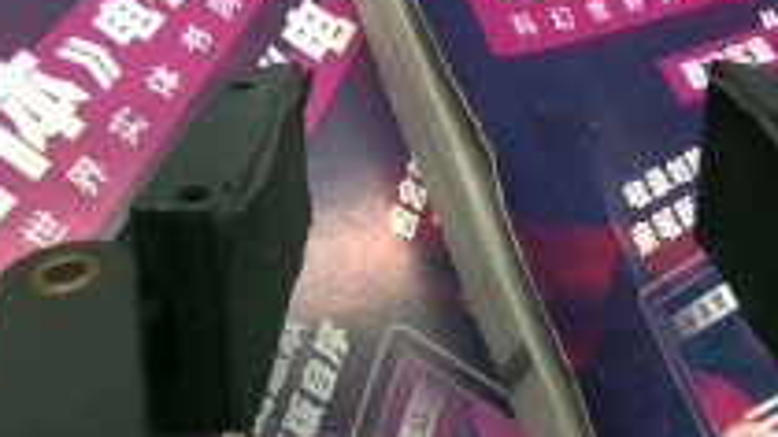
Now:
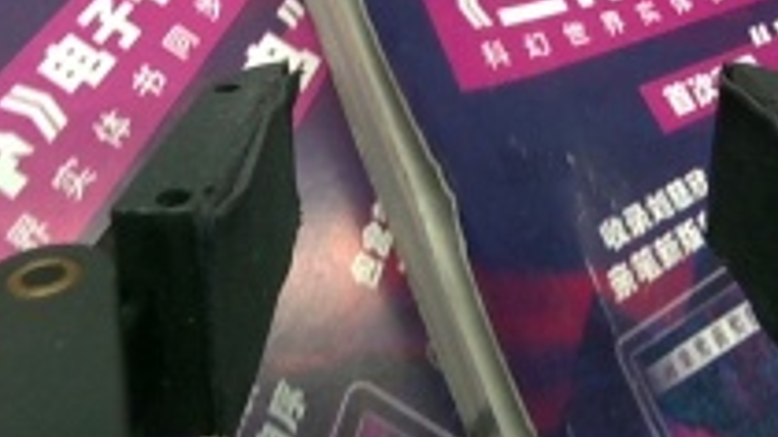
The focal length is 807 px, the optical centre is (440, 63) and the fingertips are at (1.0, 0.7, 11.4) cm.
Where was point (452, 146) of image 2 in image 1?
[487, 106]
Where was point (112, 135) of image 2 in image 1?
[163, 87]
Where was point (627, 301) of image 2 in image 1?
[650, 256]
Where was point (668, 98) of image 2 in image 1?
[685, 72]
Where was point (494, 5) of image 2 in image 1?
out of view
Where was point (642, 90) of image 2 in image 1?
[661, 64]
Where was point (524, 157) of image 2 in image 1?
[552, 120]
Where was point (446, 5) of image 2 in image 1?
out of view
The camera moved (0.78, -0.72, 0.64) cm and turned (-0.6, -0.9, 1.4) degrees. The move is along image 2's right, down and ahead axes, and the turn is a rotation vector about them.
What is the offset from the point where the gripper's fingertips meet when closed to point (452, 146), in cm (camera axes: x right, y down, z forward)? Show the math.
Same point in image 1: (487, 106)
Lens distortion: small
Without the rotation = (487, 106) rotated by (0.6, 0.9, -1.4) degrees = (501, 96)
Disparity in y = 96 - 146 = -50 px
Pixels from centre = 96 - 63 = 33 px
Depth = (focal length · move down - pixels from centre · move ahead) / disparity = (807 · (-0.72) - 33 · 0.64) / (-50) = (-581.04 - 21.12) / (-50) = -602.16 / (-50) = 12.0 cm
Right of the camera = (x - centre x) · depth / focal length = (452 - 440) · 12.0 / 807 = 0.2 cm
Down from the camera = (y - centre y) · depth / focal length = (146 - 63) · 12.0 / 807 = 1.2 cm
From the fingertips = (right, down, depth) - fingertips = (0.2, 1.2, 12.0) - (1.0, 0.7, 11.4) = (-0.8, 0.5, 0.6) cm
Between the fingers? yes
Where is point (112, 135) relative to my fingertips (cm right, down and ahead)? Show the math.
Same point in image 1: (163, 87)
Lens distortion: small
Without the rotation = (163, 87) rotated by (0.6, 0.9, -1.4) degrees = (178, 85)
Disparity in x = 178 - 112 = 66 px
Pixels from centre = 178 - 440 = -262 px
Depth = (focal length · move right - pixels from centre · move ahead) / disparity = (807 · 0.78 - (-262) · 0.64) / 66 = (629.46 - (-167.68)) / 66 = 797.14 / 66 = 12.1 cm
Right of the camera = (x - centre x) · depth / focal length = (112 - 440) · 12.1 / 807 = -4.9 cm
Down from the camera = (y - centre y) · depth / focal length = (135 - 63) · 12.1 / 807 = 1.1 cm
From the fingertips = (right, down, depth) - fingertips = (-4.9, 1.1, 12.1) - (1.0, 0.7, 11.4) = (-5.9, 0.4, 0.7) cm
Between the fingers? no
